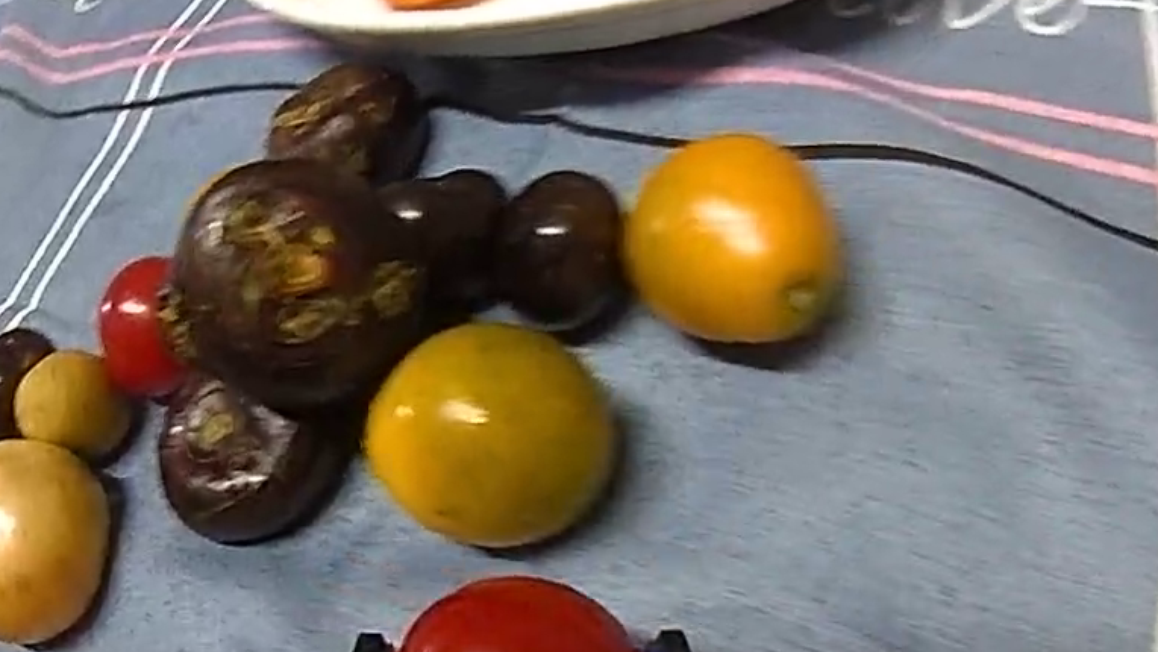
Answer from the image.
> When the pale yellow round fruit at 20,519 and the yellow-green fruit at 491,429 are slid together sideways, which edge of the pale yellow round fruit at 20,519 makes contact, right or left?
right
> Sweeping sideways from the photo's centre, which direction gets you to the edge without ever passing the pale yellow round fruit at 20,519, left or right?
right
